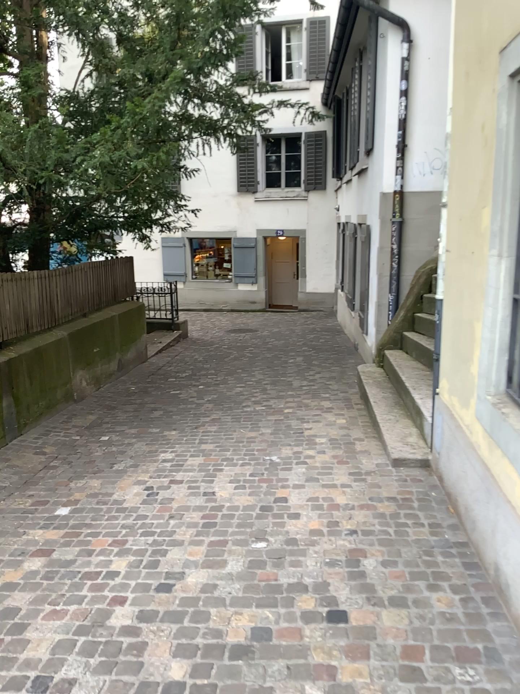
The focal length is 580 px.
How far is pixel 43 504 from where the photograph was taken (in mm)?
3672

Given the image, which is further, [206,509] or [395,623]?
[206,509]

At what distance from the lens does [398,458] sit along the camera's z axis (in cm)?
406

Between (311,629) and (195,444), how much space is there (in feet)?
8.12

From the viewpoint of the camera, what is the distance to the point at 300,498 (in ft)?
11.7

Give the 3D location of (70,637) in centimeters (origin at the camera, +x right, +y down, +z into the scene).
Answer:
(-77, 121, 235)

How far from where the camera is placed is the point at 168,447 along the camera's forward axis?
4625 millimetres

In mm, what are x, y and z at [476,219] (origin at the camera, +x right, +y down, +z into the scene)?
(1095, -602, 2904)

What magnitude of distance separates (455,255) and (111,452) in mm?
2942

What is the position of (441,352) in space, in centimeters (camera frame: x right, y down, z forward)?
(110, 8, 349)

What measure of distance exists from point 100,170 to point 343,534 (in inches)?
125

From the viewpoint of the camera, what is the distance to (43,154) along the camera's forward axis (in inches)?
160

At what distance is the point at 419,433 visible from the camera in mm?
4469

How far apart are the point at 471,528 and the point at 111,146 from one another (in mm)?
3487

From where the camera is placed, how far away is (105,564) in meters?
2.91

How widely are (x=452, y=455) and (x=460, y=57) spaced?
2221 mm

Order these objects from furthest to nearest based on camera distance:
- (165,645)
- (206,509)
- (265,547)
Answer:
(206,509)
(265,547)
(165,645)

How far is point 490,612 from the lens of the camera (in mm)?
2359

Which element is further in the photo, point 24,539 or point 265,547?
point 24,539

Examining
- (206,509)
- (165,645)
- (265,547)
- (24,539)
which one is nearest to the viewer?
(165,645)

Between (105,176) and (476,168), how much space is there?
112 inches

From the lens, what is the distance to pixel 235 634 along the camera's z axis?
2328 millimetres

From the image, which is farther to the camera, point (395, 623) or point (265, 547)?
point (265, 547)
